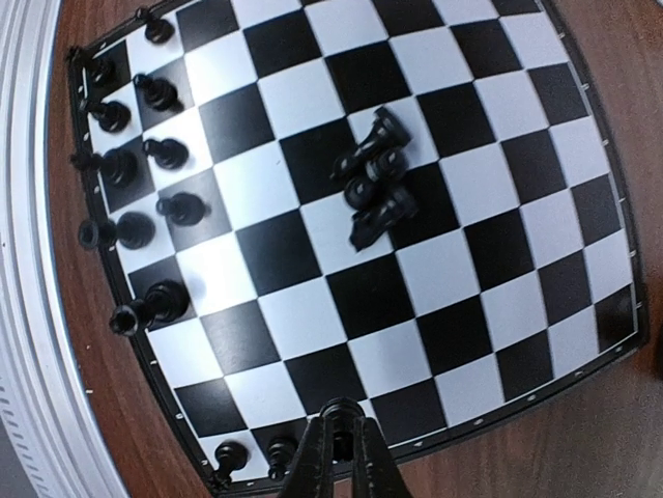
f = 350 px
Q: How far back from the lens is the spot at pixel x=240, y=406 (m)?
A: 0.158 m.
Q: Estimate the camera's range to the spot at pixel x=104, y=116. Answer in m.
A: 0.135 m.
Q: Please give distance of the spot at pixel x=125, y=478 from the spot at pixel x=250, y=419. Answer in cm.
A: 13.7 cm.
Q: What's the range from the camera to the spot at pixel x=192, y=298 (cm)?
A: 15.4 cm.
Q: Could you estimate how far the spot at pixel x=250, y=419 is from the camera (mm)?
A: 158 mm.
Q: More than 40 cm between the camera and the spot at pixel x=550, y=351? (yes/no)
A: No.
